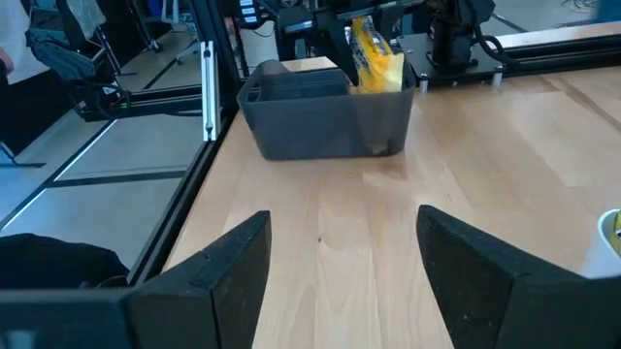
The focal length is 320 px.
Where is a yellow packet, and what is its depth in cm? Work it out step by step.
Location: (378, 62)
Opposite edges: (353, 55), (393, 53)
Size in pixels = sqrt((393 - 353)**2 + (55 - 53)**2) = 40 px
Real size ~ 4.5 cm
Depth = focal length * real size / size in pixels = 320 * 4.5 / 40 = 36.0 cm
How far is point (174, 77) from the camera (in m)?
2.950
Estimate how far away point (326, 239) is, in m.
0.288
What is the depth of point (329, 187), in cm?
34.4
